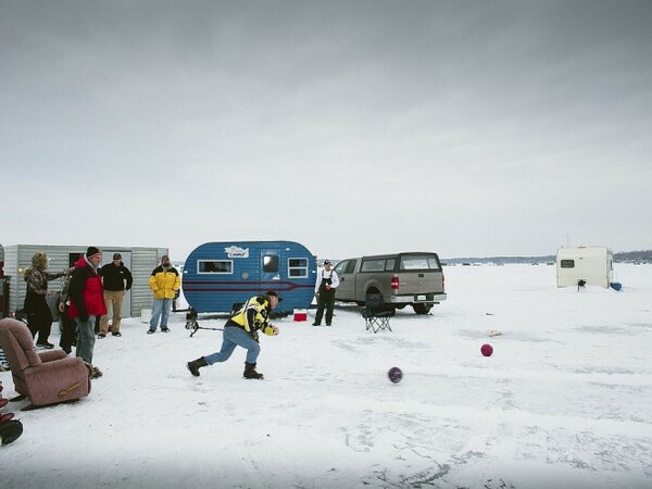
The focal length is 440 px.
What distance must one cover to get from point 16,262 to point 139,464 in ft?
33.7

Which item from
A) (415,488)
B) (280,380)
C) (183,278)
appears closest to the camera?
(415,488)

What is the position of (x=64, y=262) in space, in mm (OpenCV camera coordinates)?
(-7243, 497, 12266)

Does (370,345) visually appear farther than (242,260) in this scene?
No

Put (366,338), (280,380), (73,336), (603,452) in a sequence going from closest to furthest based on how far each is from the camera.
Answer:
(603,452) → (280,380) → (73,336) → (366,338)

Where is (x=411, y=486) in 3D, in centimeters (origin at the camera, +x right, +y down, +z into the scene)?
(67, 190, 347)

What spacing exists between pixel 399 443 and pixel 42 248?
1161 centimetres

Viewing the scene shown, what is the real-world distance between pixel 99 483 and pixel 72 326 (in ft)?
17.6

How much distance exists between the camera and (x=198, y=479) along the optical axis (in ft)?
11.6

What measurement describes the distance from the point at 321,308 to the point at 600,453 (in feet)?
28.8

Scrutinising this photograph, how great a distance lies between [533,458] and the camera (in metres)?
3.97

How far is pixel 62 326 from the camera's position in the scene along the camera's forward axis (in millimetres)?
8734

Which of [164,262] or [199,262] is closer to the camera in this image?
[164,262]

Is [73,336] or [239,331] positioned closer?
[239,331]

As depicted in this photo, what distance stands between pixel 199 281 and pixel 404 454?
1062 centimetres

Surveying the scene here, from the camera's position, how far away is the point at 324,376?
6.73 m

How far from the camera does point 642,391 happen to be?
588 cm

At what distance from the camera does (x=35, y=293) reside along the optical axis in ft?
28.0

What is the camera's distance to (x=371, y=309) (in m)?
11.6

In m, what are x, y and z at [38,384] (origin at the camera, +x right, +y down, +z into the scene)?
(-3.33, 1.62, 5.12)

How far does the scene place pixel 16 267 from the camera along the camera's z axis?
1153 cm

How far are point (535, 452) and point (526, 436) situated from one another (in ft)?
1.25

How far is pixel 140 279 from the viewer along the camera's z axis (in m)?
13.7
